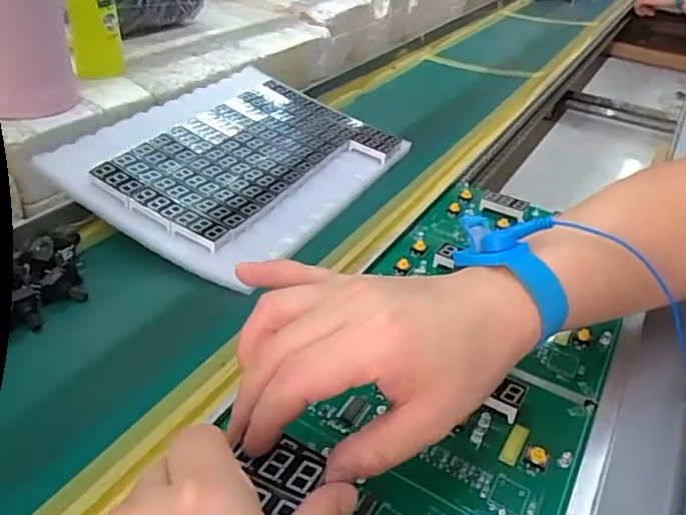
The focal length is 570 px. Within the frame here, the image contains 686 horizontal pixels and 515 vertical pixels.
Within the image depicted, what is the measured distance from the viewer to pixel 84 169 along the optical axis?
422 mm

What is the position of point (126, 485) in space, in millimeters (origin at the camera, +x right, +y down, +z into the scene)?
(-101, 106, 265)

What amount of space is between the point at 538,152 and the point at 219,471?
0.788 meters

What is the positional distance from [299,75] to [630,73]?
832mm

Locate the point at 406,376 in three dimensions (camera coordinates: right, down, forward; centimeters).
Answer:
(2.5, 4.6, 22.2)

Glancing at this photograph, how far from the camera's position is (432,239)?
459 millimetres

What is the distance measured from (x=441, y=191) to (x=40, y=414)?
35.8cm

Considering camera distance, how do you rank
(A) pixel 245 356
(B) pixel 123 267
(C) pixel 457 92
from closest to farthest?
1. (A) pixel 245 356
2. (B) pixel 123 267
3. (C) pixel 457 92

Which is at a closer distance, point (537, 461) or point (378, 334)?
point (378, 334)

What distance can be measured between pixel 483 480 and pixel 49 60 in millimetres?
433

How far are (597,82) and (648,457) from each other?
105.7 cm

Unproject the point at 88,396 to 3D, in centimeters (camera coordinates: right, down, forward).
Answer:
(-14.0, 7.6, 31.4)

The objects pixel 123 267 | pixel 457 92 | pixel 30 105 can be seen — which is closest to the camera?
pixel 123 267

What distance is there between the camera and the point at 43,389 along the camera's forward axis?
12.33 inches

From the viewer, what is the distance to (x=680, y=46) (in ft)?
4.707

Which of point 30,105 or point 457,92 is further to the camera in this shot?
point 457,92

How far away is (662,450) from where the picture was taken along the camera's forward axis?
0.305 metres

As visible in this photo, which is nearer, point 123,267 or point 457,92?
point 123,267

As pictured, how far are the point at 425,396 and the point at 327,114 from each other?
1.263ft

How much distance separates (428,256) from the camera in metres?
0.431

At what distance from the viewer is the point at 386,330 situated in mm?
221

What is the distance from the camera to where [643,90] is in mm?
1131

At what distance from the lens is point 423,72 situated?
0.783 metres
